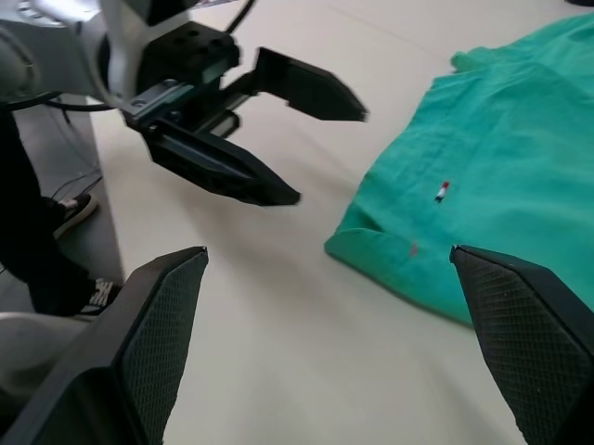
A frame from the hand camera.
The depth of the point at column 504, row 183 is 9.3 inches.
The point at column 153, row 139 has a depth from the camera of 6.7 inches.
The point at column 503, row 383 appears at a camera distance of 3.1 inches.
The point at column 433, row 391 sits 6.0 inches from the camera.
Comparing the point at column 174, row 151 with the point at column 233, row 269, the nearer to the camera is the point at column 174, row 151.
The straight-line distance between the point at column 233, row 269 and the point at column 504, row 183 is 7.1 inches.
